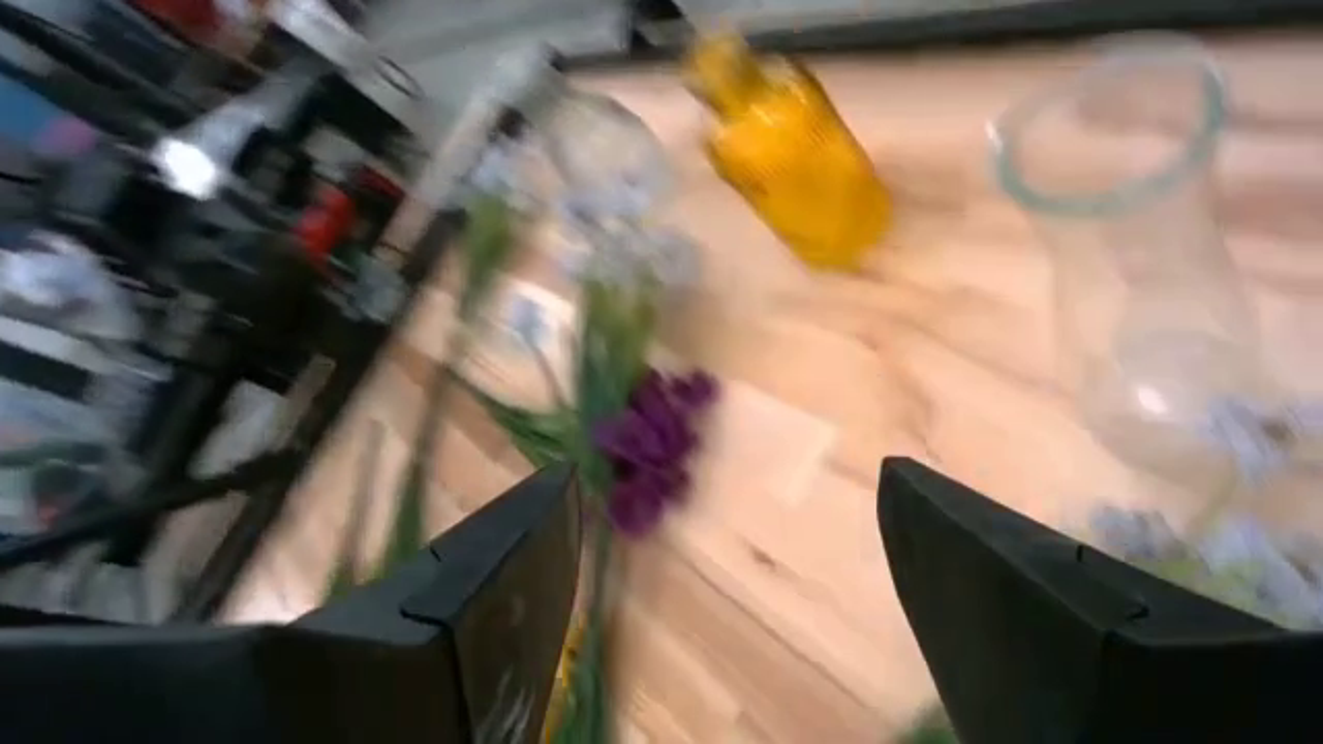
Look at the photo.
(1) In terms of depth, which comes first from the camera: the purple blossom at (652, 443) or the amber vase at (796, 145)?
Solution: amber vase
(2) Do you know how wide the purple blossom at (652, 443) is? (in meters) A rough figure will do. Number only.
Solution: 0.05
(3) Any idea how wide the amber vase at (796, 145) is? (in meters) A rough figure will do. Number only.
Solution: 0.06
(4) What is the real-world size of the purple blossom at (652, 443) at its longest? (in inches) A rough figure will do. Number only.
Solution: 4
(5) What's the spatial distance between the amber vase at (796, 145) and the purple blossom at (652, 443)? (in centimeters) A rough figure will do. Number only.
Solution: 17
